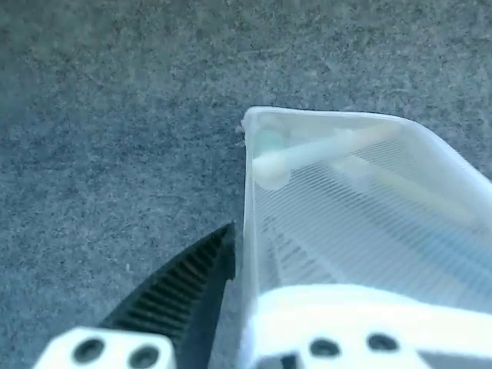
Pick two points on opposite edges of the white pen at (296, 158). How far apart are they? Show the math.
Actual size ≈ 9.7 cm
Endpoints: (254, 178), (365, 127)
Apparent size = √((365 − 254)² + (178 − 127)²) = 122 px
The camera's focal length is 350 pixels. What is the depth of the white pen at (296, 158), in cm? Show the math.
Distance = focal length × actual size / apparent size = 350 × 9.7 / 122 = 27.8 cm
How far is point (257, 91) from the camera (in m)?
0.276
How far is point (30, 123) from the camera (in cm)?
27.9
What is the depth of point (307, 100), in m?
0.274
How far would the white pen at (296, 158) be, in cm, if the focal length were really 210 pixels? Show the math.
Distance = focal length × actual size / apparent size = 210 × 9.7 / 122 = 16.7 cm
